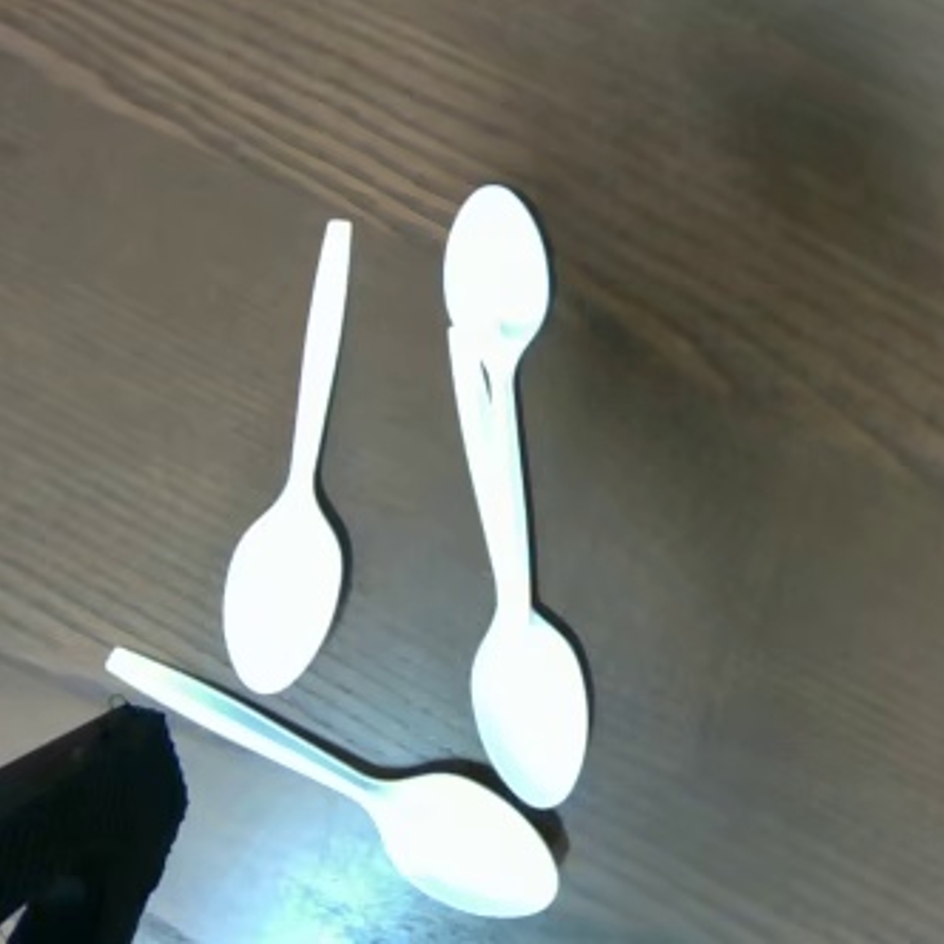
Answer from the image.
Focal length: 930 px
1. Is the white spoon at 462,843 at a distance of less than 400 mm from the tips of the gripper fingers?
yes
